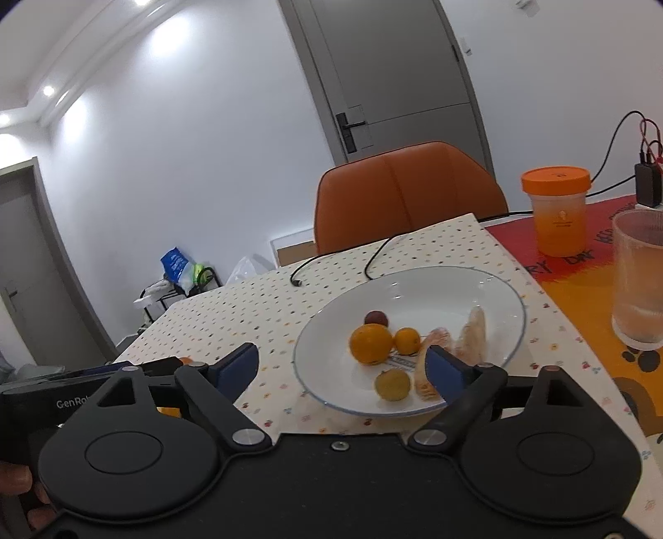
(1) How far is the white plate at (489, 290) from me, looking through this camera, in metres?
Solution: 0.270 m
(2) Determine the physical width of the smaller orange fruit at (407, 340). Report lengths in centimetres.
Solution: 2.4 cm
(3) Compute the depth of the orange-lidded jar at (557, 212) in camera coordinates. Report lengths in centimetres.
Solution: 30.6 cm
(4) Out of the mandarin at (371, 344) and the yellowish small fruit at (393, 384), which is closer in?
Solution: the yellowish small fruit
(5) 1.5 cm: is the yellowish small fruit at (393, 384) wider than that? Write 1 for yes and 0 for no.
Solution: 1
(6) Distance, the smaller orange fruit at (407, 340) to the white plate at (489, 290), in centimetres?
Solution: 9.4 cm
